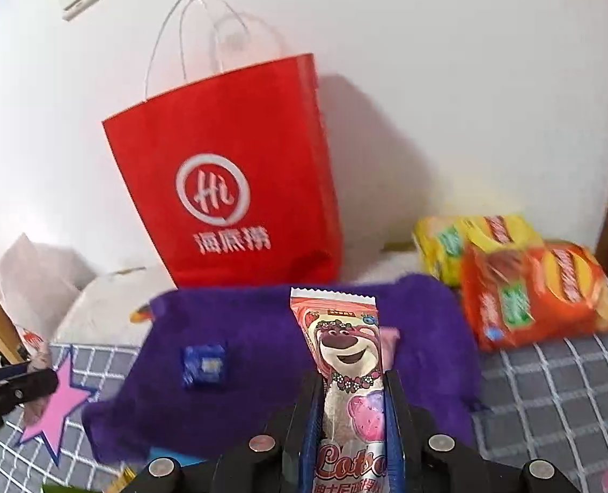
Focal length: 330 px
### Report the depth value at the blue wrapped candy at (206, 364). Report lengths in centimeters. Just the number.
31.5

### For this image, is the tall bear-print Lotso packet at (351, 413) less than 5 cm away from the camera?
Nope.

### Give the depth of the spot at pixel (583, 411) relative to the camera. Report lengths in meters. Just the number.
0.188

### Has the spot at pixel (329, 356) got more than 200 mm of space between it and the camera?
Nope.

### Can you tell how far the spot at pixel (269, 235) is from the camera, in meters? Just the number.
0.361

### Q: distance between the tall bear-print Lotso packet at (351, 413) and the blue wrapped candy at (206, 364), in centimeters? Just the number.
25.8

